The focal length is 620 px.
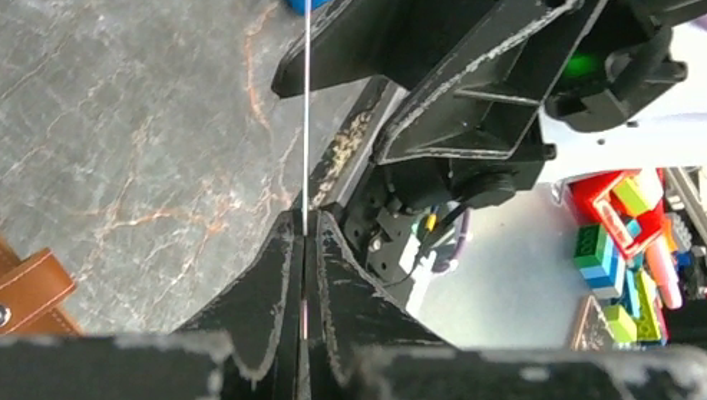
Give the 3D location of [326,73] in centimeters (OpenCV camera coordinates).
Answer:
(-1.0, -4.6, 22.5)

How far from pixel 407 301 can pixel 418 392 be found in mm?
538

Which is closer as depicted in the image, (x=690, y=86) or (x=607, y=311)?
(x=690, y=86)

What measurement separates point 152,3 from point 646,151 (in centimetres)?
37.5

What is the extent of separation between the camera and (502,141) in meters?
0.25

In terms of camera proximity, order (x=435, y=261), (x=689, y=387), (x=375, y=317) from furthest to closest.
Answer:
(x=435, y=261), (x=375, y=317), (x=689, y=387)

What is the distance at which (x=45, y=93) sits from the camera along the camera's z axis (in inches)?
13.78

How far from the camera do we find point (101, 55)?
383 mm

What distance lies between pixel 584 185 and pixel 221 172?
0.59 metres

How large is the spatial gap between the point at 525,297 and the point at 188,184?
45.3 centimetres

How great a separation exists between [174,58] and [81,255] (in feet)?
0.51

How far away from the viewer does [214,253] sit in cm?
41.8

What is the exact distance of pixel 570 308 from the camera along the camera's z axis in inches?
31.66

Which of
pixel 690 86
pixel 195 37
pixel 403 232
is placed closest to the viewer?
pixel 690 86

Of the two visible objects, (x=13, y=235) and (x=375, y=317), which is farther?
(x=13, y=235)

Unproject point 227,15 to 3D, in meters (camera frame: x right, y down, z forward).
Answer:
(-0.100, -0.146, 0.475)

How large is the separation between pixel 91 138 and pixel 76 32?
7.0cm

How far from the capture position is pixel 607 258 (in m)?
0.85

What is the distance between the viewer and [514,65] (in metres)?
0.23

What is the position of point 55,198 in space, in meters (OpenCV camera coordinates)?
(-0.170, -0.001, 0.343)

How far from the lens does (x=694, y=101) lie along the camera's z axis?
0.39 meters

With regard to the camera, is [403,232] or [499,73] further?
[403,232]

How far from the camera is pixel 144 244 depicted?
1.245 feet
